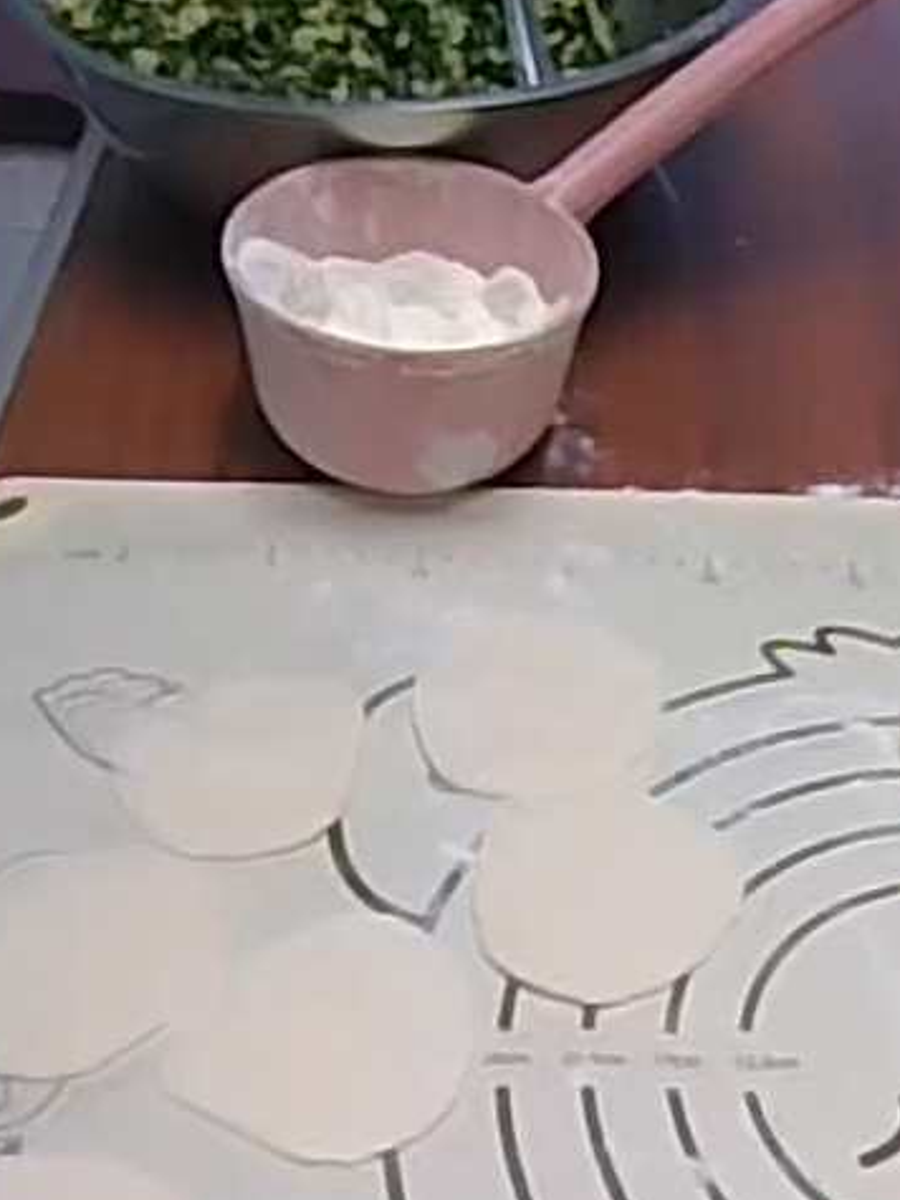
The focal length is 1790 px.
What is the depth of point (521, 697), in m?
0.537
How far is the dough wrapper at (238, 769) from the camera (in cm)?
51.9
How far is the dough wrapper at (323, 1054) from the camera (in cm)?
45.9
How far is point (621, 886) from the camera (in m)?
0.491
